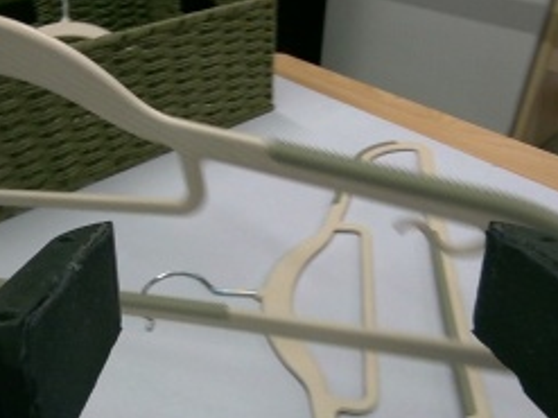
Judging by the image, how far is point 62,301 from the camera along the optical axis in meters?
0.07

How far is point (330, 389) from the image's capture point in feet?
0.88

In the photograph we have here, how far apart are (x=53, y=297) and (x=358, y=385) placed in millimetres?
230

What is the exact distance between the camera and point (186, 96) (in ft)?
1.49

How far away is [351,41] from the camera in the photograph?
1.70 m

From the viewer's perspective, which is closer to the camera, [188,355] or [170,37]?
[188,355]

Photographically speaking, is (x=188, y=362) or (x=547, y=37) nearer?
(x=188, y=362)

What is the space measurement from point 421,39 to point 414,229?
1.33m

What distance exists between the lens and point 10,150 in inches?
14.45

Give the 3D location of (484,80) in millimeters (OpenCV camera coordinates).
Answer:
(602, -378, 1479)

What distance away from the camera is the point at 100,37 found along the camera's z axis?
37.9 cm

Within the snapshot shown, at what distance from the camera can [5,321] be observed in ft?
0.20

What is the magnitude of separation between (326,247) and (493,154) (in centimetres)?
24.0

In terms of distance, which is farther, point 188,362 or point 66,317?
point 188,362

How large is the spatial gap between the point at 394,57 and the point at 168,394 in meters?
1.55

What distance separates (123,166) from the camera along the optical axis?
0.44m

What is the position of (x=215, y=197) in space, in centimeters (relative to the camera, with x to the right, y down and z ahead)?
(-5.4, -0.9, 41.2)

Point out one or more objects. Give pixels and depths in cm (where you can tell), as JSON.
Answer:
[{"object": "green woven basket", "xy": [188, 73], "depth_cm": 44.4}, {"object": "hanger", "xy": [57, 55]}]
